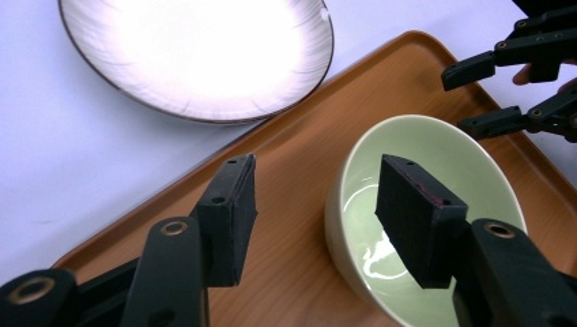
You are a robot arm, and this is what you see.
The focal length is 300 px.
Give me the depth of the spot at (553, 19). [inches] 10.5
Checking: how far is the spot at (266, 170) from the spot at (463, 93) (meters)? 0.271
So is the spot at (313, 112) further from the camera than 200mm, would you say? yes
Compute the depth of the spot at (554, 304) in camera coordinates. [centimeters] 4.9
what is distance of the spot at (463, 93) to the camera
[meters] 0.356
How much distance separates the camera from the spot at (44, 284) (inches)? 2.2
